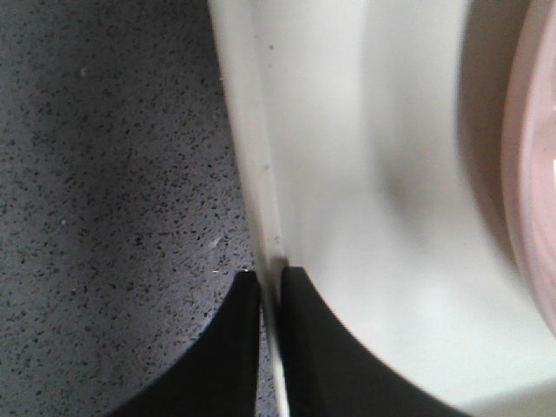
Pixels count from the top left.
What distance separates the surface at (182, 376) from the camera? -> Its depth is about 6.8 cm.
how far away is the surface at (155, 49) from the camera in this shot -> Looks like 21.9 cm.
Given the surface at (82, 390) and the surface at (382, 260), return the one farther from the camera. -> My answer is the surface at (82, 390).
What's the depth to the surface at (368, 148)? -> 13.3 cm, roughly.
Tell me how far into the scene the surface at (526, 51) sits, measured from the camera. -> It's 11.4 cm away.
